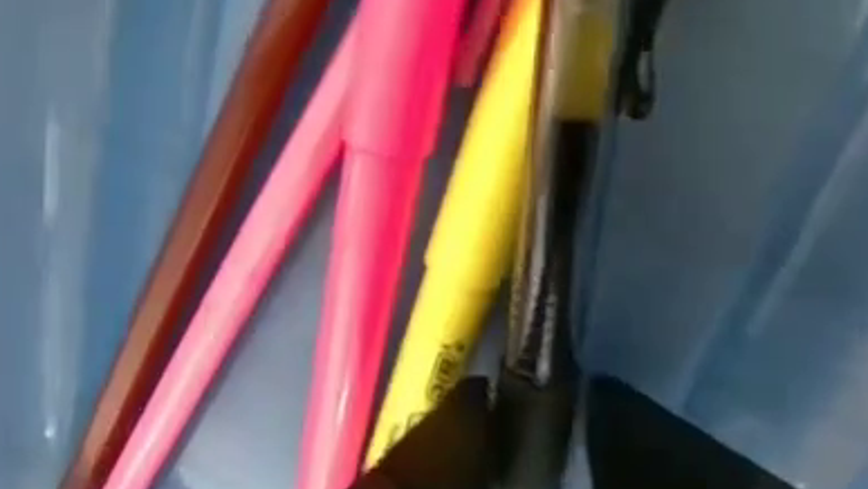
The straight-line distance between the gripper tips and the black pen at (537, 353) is 18 millimeters.
